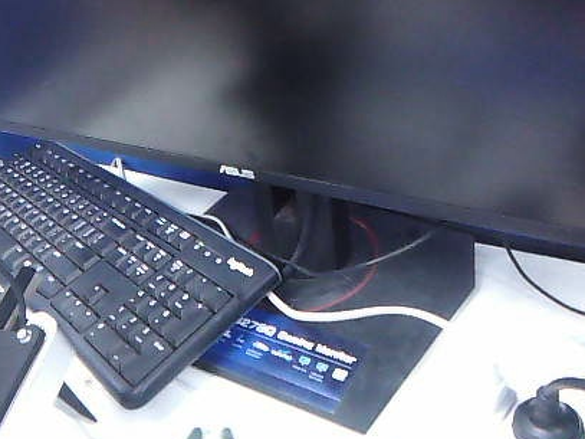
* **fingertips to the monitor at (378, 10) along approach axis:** 9.7 in.
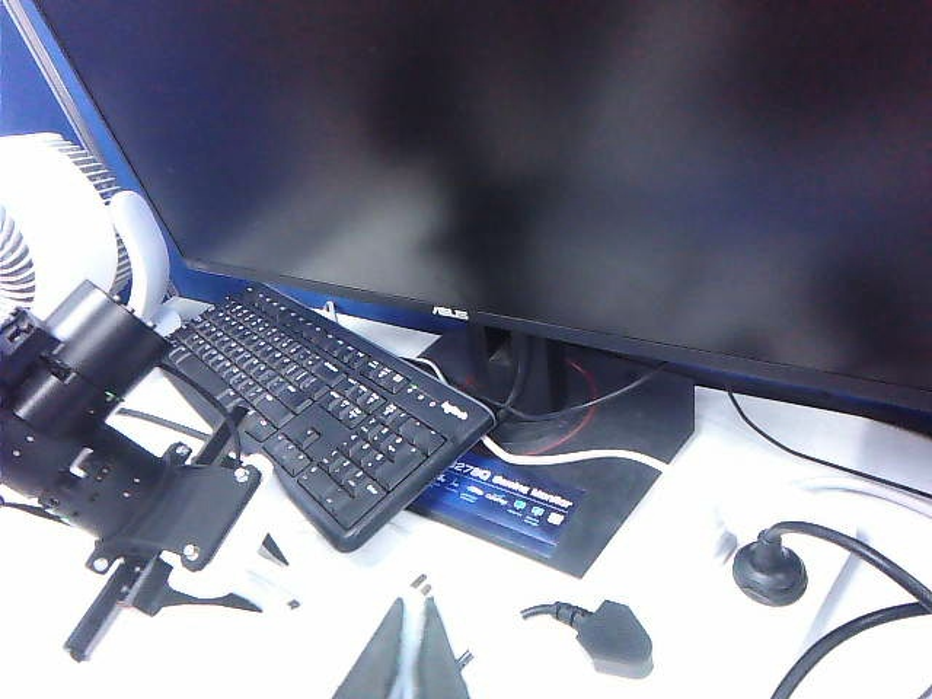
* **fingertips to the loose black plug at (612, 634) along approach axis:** 6.1 in.
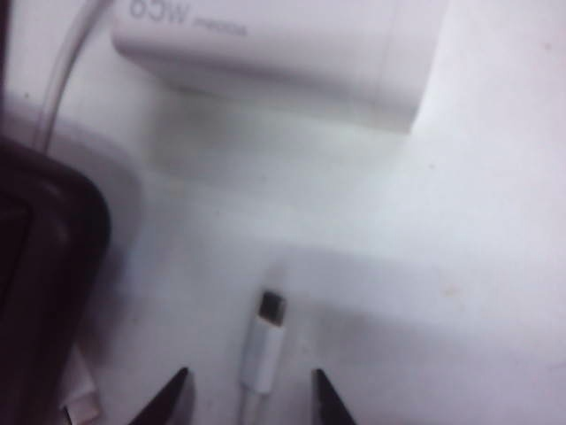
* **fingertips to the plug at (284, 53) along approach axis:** 0.8 in.
